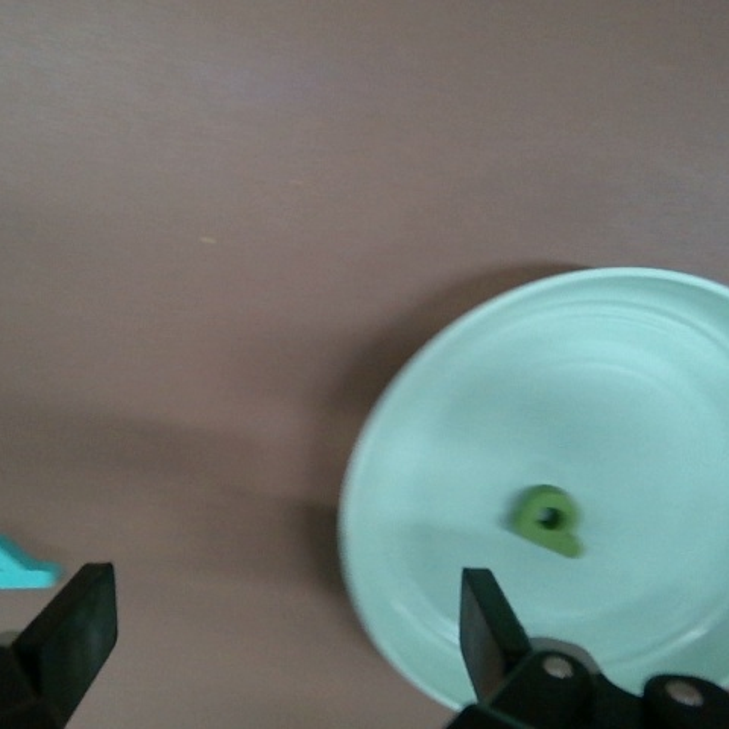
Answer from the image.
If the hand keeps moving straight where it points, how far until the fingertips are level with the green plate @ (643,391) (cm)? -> 7.7 centimeters.
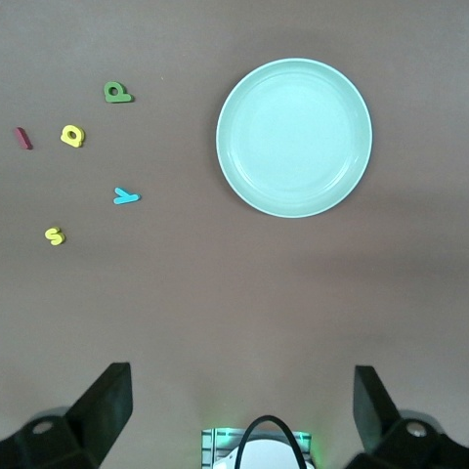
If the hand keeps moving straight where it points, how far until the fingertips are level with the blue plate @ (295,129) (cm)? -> 35.2 centimeters.
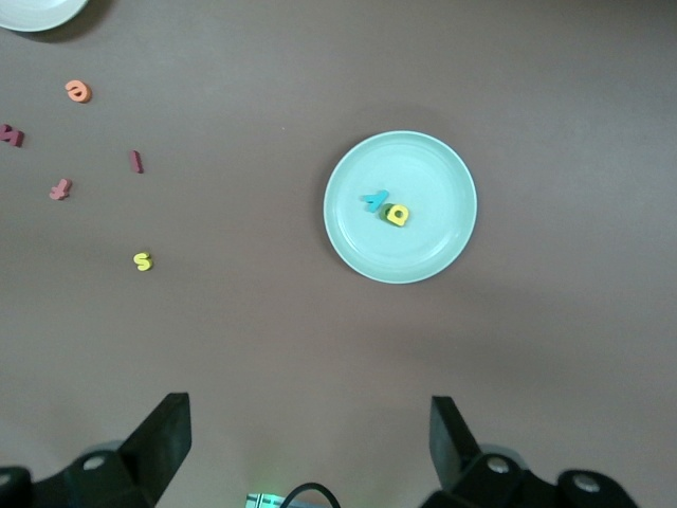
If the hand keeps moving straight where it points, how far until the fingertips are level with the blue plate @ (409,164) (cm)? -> 39.0 centimeters.
